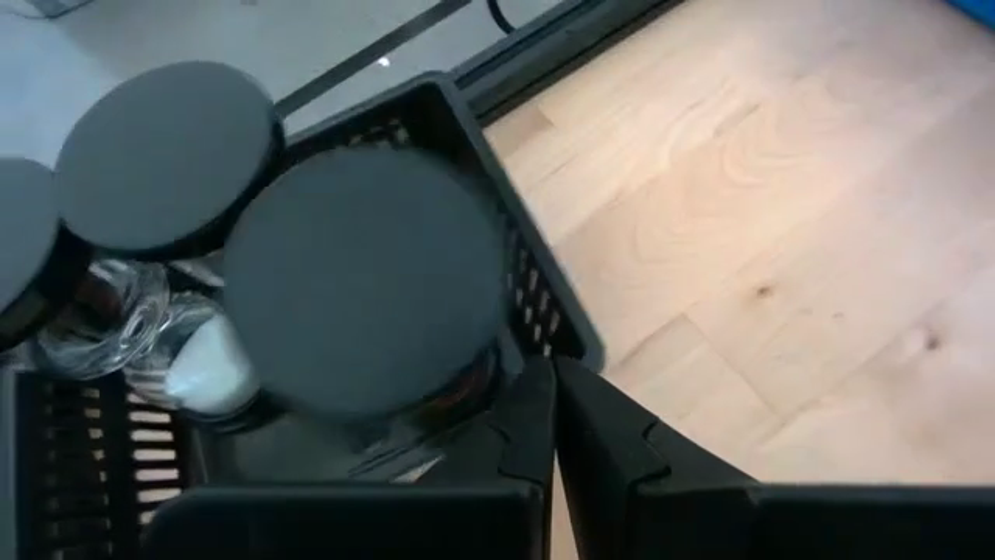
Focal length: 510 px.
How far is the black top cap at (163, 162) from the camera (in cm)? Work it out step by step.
Physical size ≈ 4.3 cm
Endpoints: (102, 247), (232, 69)
Size in the image = √((232 − 102)² + (247 − 69)²) = 220 px
Distance from the camera = focal length × physical size / size in the image = 510 × 4.3 / 220 = 10.0 cm
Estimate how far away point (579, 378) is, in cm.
9.2
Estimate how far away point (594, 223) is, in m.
0.19
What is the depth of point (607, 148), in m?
0.20
